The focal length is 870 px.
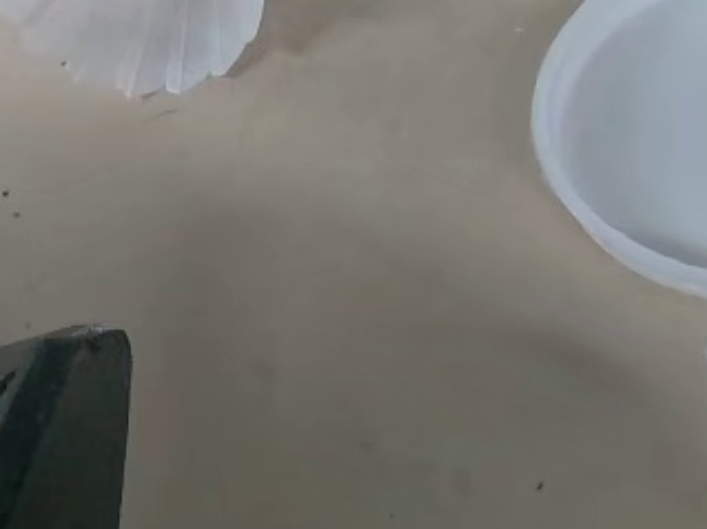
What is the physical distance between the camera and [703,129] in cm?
15.6

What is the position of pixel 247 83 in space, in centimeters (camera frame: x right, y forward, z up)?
(-2.6, 21.0, 4.4)

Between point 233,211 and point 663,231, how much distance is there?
9.0 cm

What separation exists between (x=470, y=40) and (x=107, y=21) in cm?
9.0

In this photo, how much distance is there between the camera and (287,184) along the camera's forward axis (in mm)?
189

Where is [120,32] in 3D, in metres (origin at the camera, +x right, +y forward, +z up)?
(-0.058, 0.213, 0.057)

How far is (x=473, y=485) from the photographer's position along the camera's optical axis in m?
0.141

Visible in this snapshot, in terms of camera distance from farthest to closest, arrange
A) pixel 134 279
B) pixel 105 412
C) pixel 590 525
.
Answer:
pixel 134 279 > pixel 590 525 > pixel 105 412

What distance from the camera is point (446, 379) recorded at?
0.498 feet

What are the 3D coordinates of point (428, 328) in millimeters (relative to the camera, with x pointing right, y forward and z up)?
(13, 158, -12)

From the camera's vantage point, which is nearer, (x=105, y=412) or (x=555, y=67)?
(x=105, y=412)

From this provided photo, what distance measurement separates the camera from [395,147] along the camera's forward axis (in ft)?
0.602

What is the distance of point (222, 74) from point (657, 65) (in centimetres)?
10.0

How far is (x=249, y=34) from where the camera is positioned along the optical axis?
20.2 cm

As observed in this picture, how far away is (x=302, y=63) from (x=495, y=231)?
71 millimetres

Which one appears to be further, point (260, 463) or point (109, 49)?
point (109, 49)

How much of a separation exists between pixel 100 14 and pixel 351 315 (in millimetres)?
107

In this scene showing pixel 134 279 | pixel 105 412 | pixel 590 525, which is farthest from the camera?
pixel 134 279

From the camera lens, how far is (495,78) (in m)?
0.182

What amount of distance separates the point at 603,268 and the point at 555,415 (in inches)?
1.09

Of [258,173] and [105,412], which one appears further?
[258,173]

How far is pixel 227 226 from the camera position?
189 millimetres

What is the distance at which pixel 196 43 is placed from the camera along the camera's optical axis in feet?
0.686
